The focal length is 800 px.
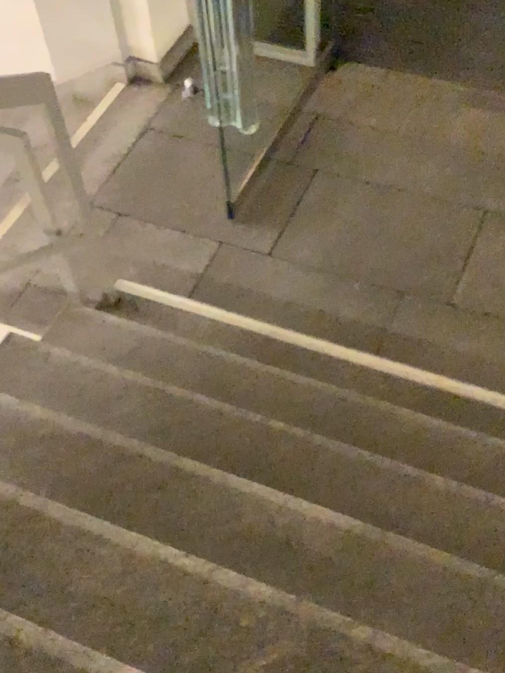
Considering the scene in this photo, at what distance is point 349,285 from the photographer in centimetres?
325

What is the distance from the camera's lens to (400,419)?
2.53 m

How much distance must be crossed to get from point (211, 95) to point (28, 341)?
157cm

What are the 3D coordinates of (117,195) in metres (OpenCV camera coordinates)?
(-0.61, -0.64, 3.65)

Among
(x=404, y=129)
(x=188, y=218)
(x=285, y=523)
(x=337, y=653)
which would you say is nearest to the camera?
(x=337, y=653)

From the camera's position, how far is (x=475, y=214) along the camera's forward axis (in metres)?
3.47

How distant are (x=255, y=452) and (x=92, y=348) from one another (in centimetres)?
77

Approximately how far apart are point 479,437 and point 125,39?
8.71ft

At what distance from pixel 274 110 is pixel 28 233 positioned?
1362mm

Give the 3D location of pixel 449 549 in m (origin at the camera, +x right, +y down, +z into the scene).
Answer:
(0.50, 0.54, 1.98)

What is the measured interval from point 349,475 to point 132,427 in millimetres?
624

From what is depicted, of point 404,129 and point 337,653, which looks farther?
point 404,129

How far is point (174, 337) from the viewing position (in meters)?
2.85

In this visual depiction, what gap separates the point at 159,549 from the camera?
67.6 inches

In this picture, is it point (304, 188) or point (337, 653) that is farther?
point (304, 188)

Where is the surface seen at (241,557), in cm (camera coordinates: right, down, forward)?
(-3, 52, 186)

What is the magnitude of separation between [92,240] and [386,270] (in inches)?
48.7

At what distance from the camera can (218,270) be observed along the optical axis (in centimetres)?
331

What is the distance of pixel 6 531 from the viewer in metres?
1.77

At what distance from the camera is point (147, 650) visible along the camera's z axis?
157 centimetres

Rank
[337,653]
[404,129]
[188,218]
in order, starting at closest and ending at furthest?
[337,653] → [188,218] → [404,129]

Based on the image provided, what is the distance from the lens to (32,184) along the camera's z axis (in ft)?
8.33
